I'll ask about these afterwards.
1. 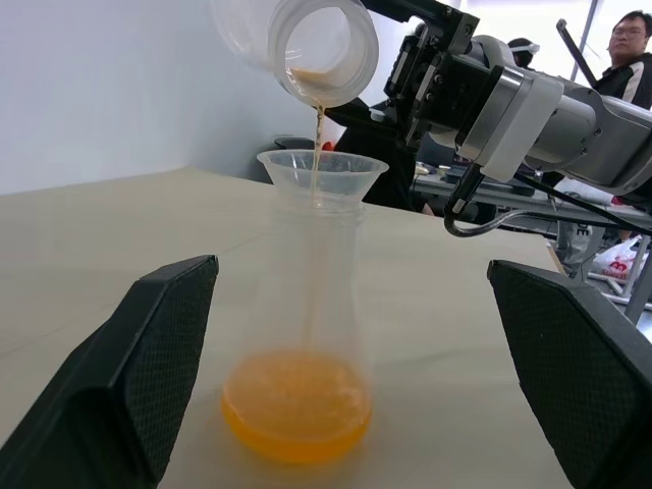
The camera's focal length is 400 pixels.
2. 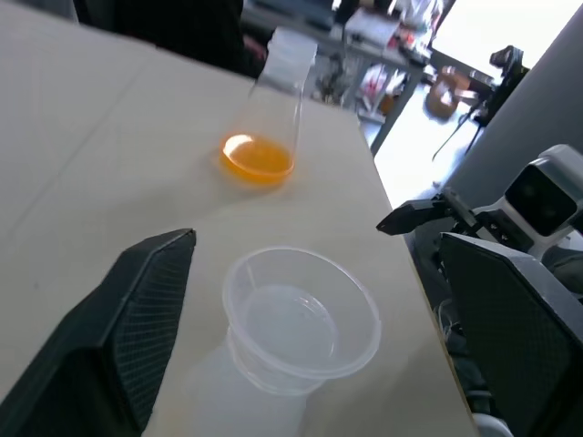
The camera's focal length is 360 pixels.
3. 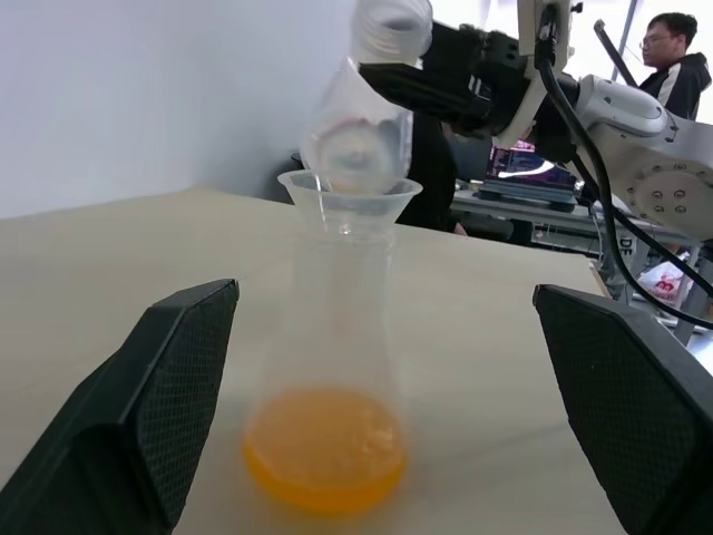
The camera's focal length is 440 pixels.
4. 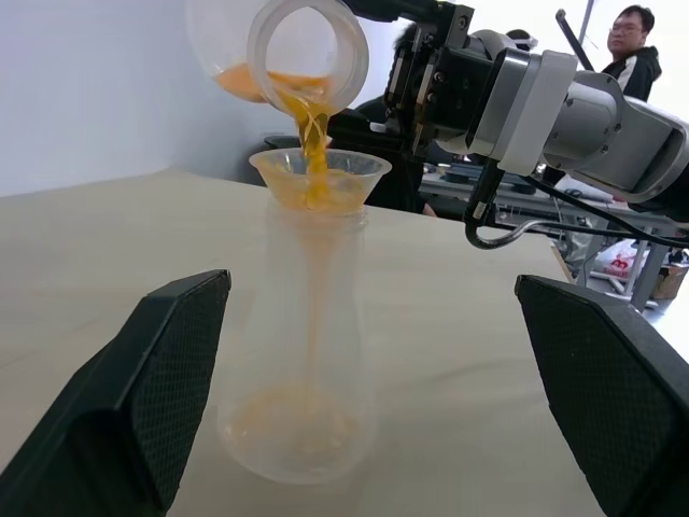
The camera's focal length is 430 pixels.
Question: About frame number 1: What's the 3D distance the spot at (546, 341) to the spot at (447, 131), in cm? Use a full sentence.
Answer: The spot at (546, 341) and the spot at (447, 131) sit about 15.5 cm from each other.

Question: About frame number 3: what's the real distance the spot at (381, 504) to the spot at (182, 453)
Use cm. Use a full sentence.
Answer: Taking depth into account, the spot at (381, 504) and the spot at (182, 453) are 18.6 cm apart.

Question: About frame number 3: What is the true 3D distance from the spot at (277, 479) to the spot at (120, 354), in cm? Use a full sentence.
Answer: In the real scene, the spot at (277, 479) and the spot at (120, 354) are separated by 18.0 cm, point to point.

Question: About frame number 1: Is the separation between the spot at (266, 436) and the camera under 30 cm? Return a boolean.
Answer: True

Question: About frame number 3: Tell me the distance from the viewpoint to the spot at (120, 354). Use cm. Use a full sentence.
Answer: Seen from the camera, the spot at (120, 354) lies at a depth of 6.4 cm.

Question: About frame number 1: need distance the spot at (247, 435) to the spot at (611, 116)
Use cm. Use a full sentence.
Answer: The straight-line distance between the spot at (247, 435) and the spot at (611, 116) is 27.2 cm.

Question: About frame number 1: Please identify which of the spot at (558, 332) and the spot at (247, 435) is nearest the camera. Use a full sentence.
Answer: Of the spot at (558, 332) and the spot at (247, 435), the camera is closer to the spot at (558, 332).

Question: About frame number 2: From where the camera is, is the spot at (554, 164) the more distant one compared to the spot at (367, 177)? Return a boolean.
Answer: False

